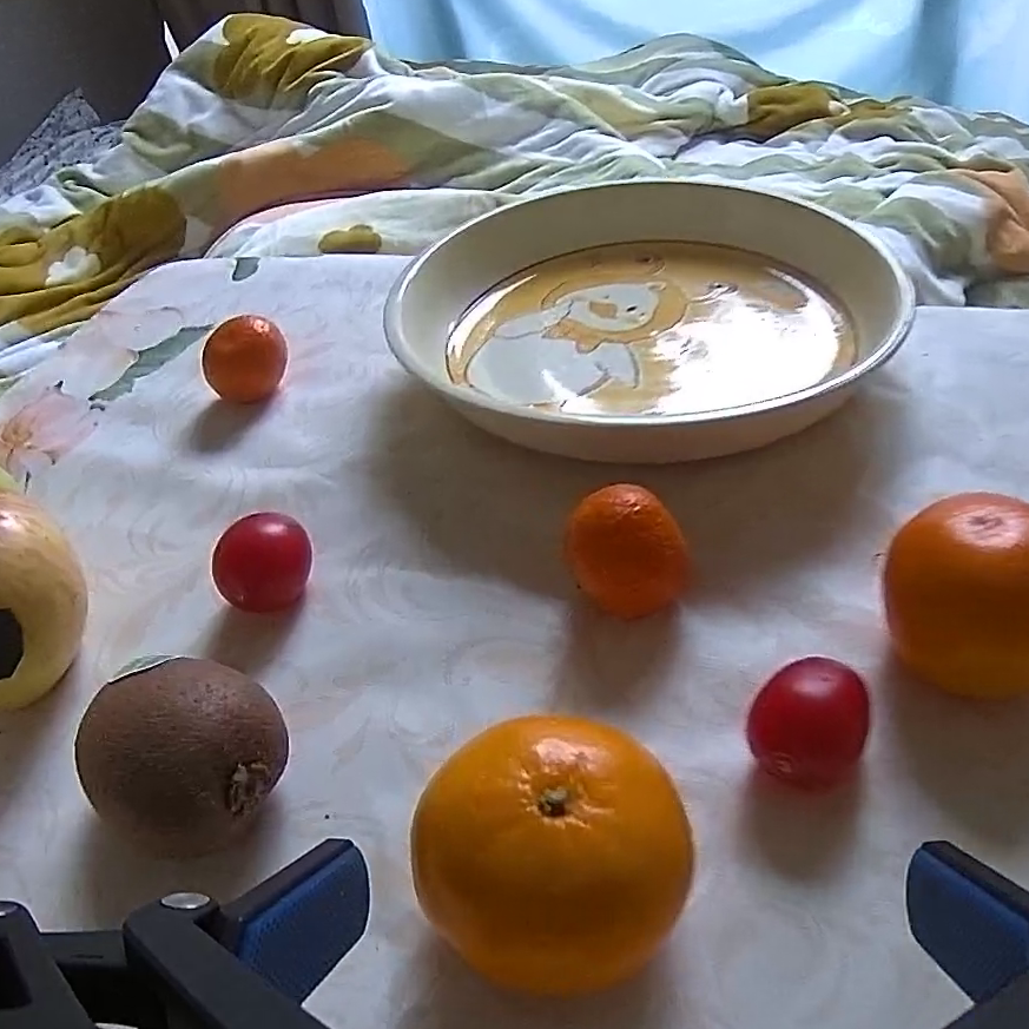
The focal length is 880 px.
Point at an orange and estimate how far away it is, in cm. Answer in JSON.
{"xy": [549, 839], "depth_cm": 15.8}
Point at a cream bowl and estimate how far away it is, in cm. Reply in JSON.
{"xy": [844, 264], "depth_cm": 33.3}
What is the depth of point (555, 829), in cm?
15.9
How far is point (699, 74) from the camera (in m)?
1.036
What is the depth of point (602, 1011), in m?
0.179
